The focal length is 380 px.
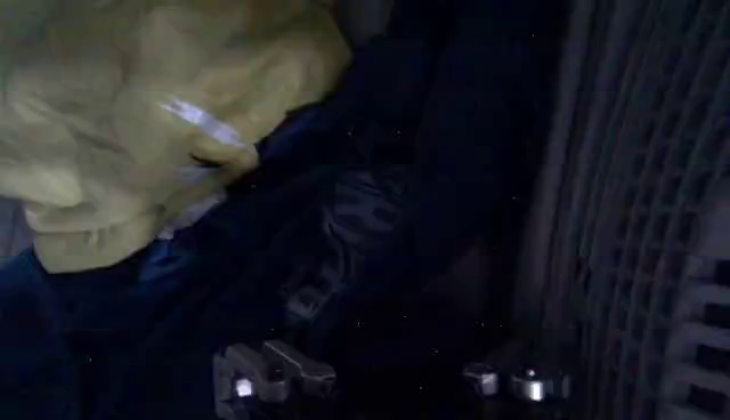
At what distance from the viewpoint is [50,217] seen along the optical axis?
0.233 meters

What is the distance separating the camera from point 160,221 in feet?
0.742

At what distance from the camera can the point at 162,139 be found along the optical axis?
0.192m

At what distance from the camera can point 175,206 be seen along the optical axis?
0.723 ft

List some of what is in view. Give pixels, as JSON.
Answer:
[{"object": "ribbed drum wall", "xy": [639, 206]}, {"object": "dark navy garment", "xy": [376, 218]}]

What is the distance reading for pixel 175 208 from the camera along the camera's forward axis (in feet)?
0.726
